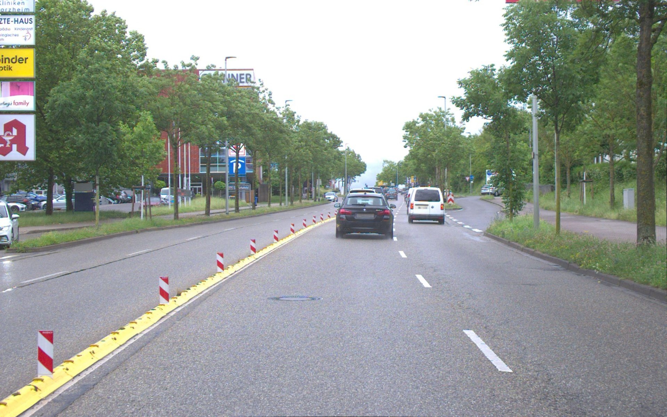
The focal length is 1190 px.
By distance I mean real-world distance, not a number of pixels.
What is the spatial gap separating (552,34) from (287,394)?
24202mm

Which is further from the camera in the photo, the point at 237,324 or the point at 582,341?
the point at 237,324

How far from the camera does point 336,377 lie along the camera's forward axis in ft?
32.0

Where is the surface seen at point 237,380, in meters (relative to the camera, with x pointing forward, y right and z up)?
(9.50, -0.75, -1.40)

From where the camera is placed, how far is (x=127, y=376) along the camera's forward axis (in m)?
9.61

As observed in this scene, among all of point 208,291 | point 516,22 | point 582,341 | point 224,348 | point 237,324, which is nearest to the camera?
point 224,348

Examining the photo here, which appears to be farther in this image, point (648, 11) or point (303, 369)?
point (648, 11)

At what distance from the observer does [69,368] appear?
9189 millimetres

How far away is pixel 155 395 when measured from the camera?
8.80m

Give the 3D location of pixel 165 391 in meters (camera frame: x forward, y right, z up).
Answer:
(8.92, -1.25, -1.39)

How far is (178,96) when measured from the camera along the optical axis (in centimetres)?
6929

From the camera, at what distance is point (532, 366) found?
1059 cm

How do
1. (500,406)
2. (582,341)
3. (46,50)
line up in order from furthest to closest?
(46,50) → (582,341) → (500,406)

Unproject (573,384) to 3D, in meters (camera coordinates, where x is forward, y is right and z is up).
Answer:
(9.52, 1.93, -1.44)

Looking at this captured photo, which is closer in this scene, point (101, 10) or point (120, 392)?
point (120, 392)

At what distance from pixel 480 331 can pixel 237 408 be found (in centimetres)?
525

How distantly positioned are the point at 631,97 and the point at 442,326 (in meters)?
47.7

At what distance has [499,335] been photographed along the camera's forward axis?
41.7 feet

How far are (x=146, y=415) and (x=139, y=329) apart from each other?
437 centimetres

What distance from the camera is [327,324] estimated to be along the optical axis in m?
13.6

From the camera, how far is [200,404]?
335 inches

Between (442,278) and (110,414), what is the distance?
524 inches

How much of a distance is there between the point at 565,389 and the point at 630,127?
43.6 metres
